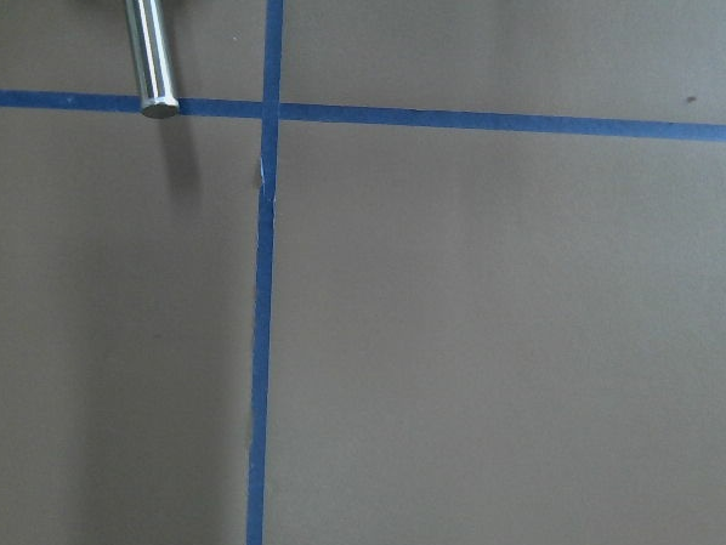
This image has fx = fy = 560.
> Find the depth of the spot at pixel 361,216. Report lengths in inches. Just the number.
13.6
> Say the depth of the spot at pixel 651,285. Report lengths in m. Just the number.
0.356
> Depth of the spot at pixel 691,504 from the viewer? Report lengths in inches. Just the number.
14.2
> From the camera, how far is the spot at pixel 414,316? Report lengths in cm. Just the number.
34.8
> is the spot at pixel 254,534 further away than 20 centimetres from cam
Yes.
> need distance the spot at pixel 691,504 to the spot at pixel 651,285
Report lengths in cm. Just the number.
14.3
